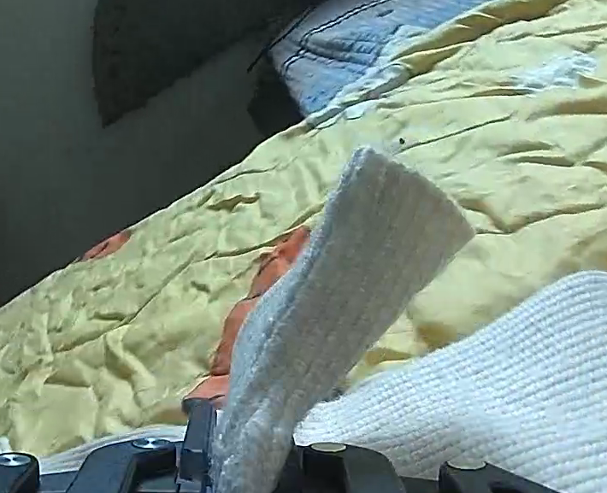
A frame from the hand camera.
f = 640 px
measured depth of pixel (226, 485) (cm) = 9.7
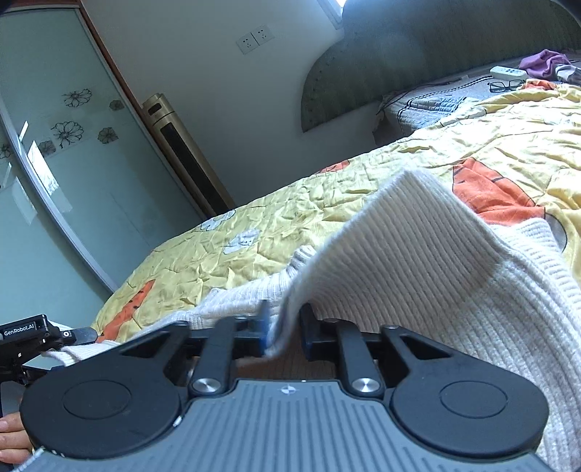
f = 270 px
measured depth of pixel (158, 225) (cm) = 125.3
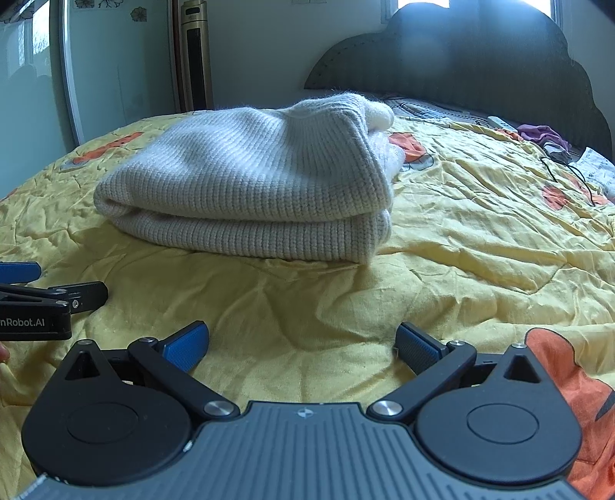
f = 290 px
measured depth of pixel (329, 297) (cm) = 16.9
